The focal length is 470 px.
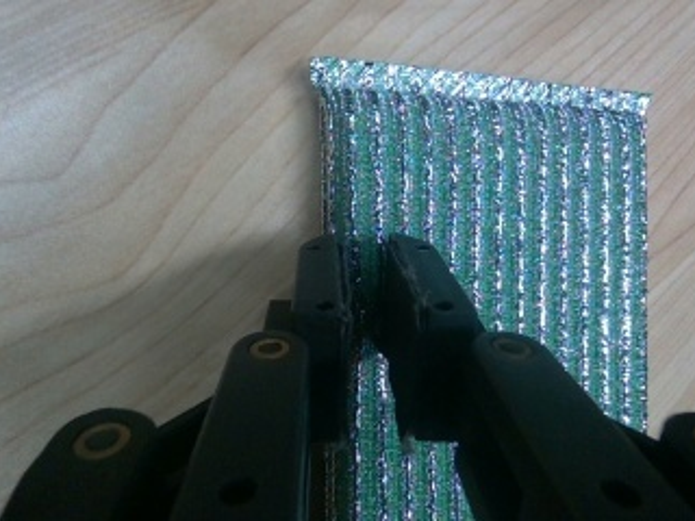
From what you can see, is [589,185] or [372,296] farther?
[589,185]

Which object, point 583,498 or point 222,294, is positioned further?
point 222,294

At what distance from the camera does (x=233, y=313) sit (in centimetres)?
10.9

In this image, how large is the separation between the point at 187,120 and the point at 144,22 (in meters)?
0.023

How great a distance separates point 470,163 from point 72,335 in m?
0.098

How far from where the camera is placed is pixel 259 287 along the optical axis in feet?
0.365

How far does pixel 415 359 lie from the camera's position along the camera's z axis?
78 mm

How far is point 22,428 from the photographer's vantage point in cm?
9.3

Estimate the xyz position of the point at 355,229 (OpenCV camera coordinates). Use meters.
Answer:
(0.002, -0.007, 0.102)

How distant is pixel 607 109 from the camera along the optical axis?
0.135m

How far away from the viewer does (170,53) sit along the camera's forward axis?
105 millimetres

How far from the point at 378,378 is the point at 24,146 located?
90mm

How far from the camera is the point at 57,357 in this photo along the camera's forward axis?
9.5 centimetres

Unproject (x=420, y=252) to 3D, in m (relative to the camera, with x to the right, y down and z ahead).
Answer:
(0.014, -0.002, 0.096)

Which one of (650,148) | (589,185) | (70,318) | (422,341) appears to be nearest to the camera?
(422,341)

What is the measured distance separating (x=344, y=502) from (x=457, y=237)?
2.56 inches

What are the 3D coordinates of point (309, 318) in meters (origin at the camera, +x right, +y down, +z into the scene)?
(-0.006, 0.009, 0.075)

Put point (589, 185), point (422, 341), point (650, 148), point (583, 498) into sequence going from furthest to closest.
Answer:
point (650, 148) → point (589, 185) → point (422, 341) → point (583, 498)

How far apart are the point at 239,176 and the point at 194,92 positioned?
0.071 feet

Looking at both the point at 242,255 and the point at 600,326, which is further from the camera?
the point at 600,326

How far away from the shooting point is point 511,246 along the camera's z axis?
122 millimetres

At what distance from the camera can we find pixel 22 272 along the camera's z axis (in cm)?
9.3

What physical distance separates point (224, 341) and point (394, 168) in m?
0.056
